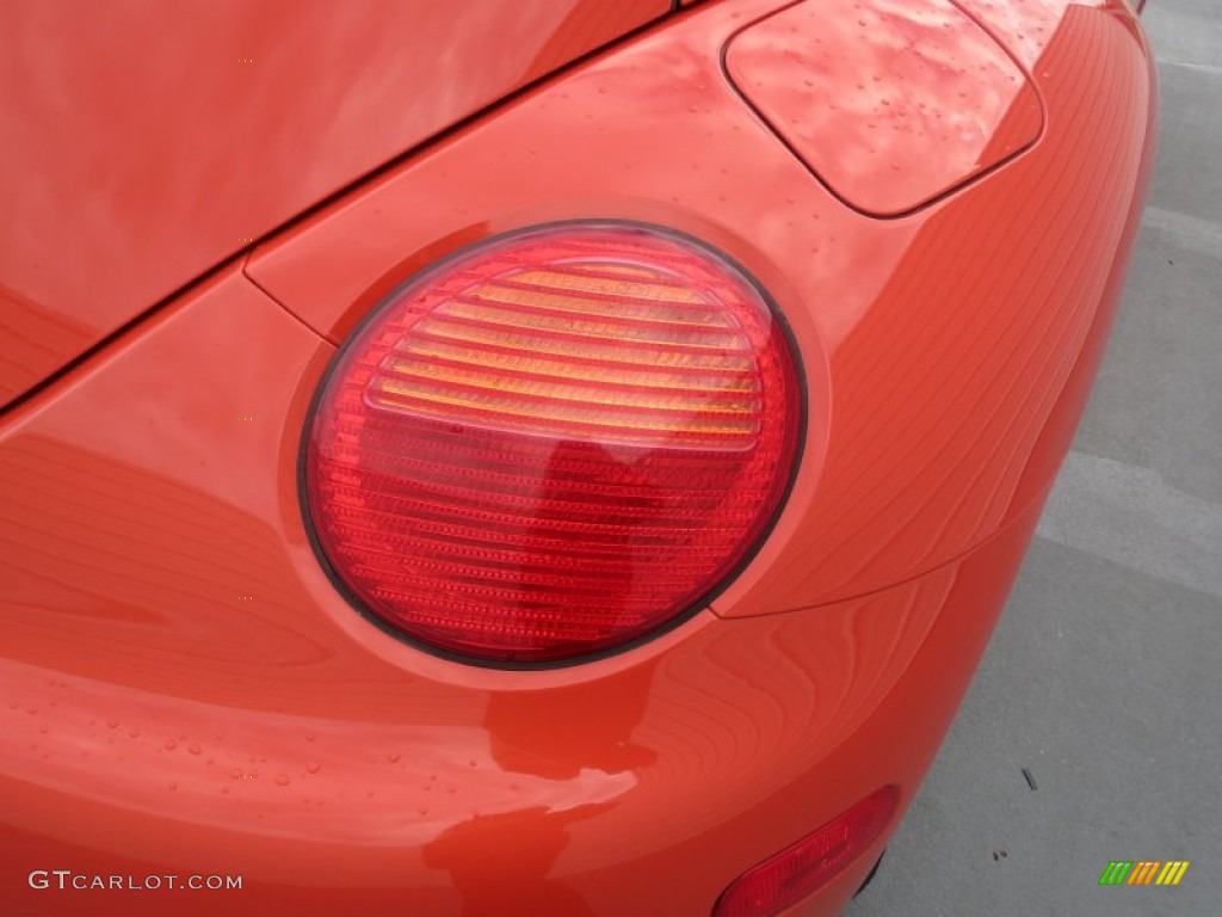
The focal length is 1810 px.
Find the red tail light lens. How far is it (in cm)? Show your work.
Position in the image: (553, 444)
Edge pixels: (321, 551), (787, 338)
Size in the image = √((787 − 321)² + (551 − 338)²) = 512 px
Physical size ≈ 21.0 cm
Distance from the camera = focal length × physical size ÷ size in the image = 1810 × 21.0 ÷ 512 = 74.2 cm
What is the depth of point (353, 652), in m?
0.751
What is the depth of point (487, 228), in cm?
73.8
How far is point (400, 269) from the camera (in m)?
0.733
